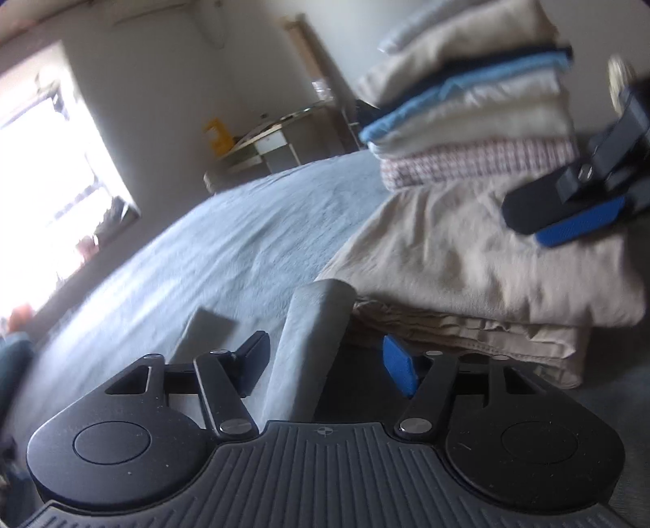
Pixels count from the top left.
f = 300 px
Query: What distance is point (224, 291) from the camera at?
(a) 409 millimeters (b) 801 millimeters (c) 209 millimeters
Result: a
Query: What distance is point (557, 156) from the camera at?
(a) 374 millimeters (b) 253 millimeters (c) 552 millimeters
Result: b
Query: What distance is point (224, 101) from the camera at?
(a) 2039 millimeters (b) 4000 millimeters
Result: a
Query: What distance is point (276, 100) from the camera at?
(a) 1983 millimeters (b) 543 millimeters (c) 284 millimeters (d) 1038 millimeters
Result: a
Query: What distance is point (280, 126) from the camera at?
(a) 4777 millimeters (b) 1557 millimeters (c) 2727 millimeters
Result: b
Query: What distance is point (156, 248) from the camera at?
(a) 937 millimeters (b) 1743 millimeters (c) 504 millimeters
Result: a
